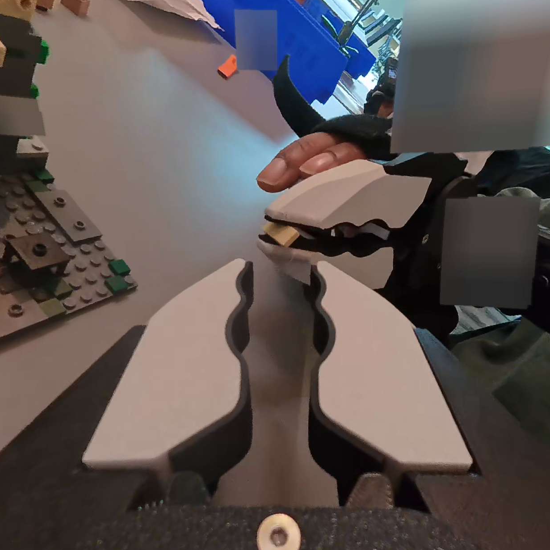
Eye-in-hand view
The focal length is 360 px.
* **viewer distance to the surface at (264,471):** 17.3 cm.
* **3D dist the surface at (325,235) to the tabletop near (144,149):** 17.7 cm.
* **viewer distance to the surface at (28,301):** 15.0 cm.
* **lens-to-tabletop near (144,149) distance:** 27.5 cm.
